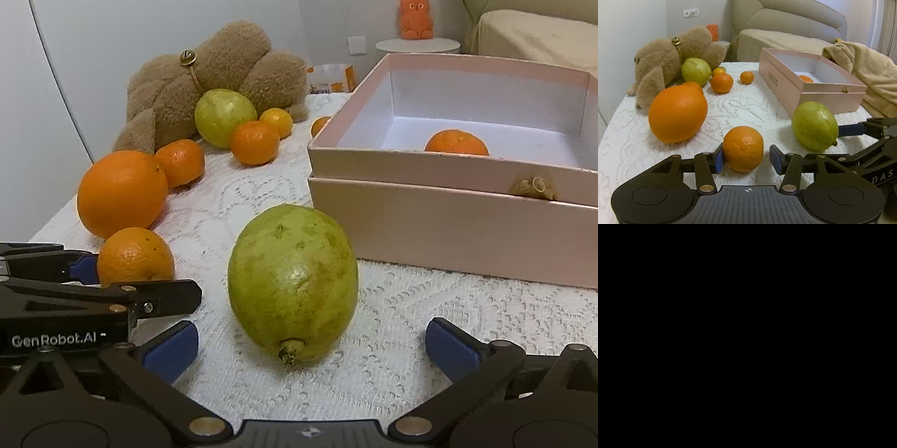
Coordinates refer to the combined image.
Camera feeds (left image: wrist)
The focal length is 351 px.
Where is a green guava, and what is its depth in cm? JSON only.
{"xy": [292, 282], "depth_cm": 12.4}
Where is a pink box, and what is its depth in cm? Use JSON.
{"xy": [495, 225], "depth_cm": 14.2}
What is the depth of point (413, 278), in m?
0.175
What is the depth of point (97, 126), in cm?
58.4
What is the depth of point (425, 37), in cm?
125.3
